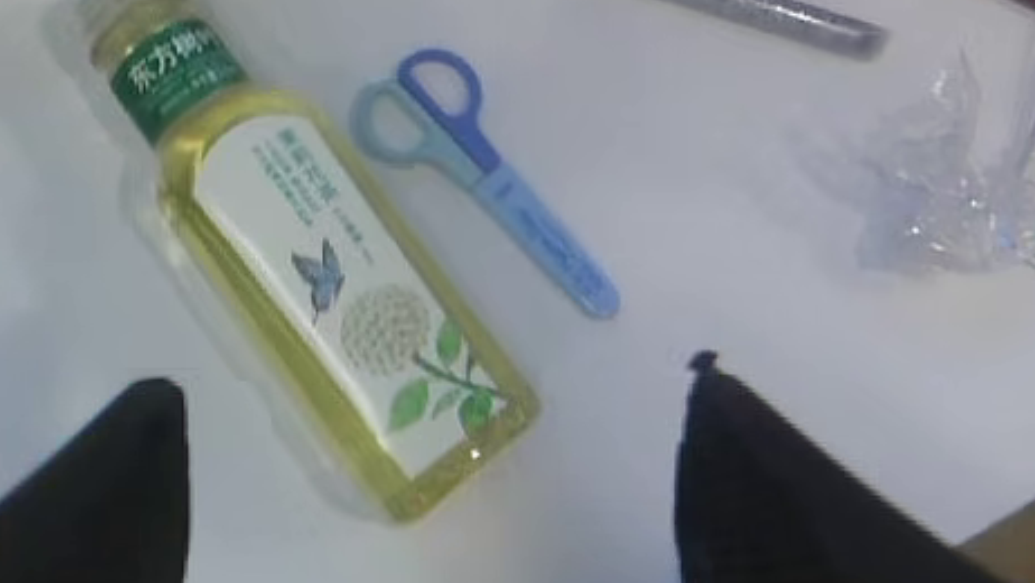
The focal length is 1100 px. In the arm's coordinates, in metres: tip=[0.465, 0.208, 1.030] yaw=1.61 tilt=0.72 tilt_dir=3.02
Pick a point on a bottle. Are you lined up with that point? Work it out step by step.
Bottle: pixel (305, 272)
Spot straight below the gripper: (314, 521)
Error right in the image: about -0.009 m
Error up in the image: about 0.070 m
Image right, in the arm's axes = (cos(yaw), sin(yaw)) = (cos(1.61), sin(1.61)) = (-0.039, 0.999)
Image up, in the arm's axes = (-sin(yaw), cos(yaw)) = (-0.999, -0.039)
Move = error right * image right + error up * image up = -0.009 * (-0.039, 0.999) + 0.070 * (-0.999, -0.039) = (-0.070, -0.012) m
New position = tip + move = (0.465, 0.208) + (-0.070, -0.012) = (0.395, 0.196) m
Length of the move = sqrt((-0.070)^2 + (-0.012)^2) = 0.071 m
Lined up (within 0.02 m)? 0.071 >= 0.02, so no
